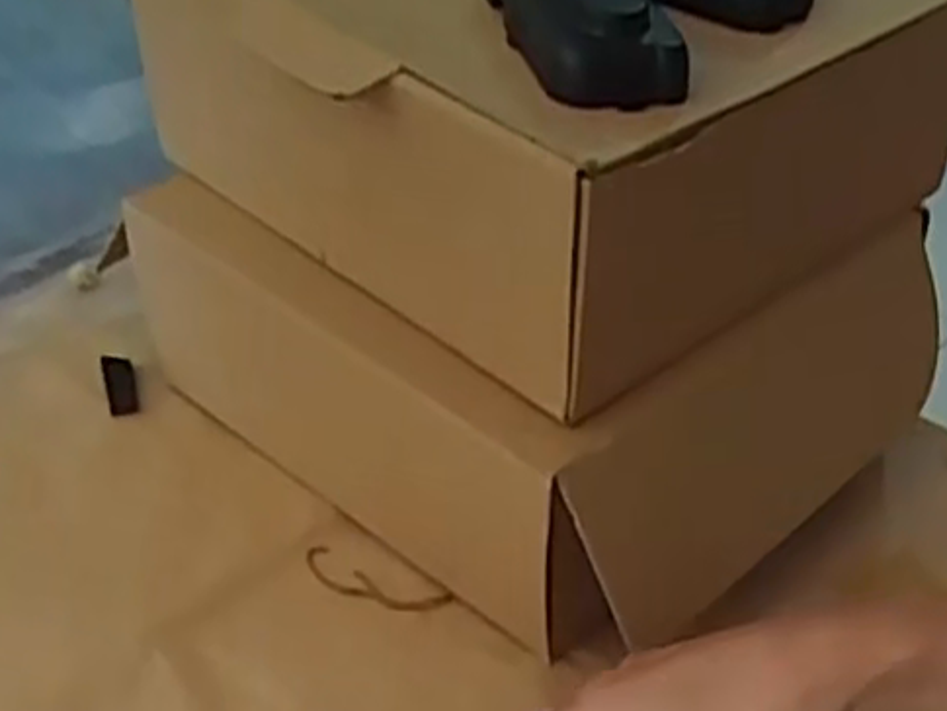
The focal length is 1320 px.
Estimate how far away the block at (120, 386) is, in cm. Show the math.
Endpoints: (114, 355), (126, 416)
Real size ≈ 3.1 cm
Apparent size = √((126 - 114)² + (416 - 355)²) = 62 px
Distance = focal length × real size / apparent size = 1320 × 3.1 / 62 = 66.0 cm
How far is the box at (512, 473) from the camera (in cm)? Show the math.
Endpoints: (148, 330), (936, 371)
Real size ≈ 36.9 cm
Apparent size = √((936 - 148)² + (371 - 330)²) = 789 px
Distance = focal length × real size / apparent size = 1320 × 36.9 / 789 = 61.7 cm
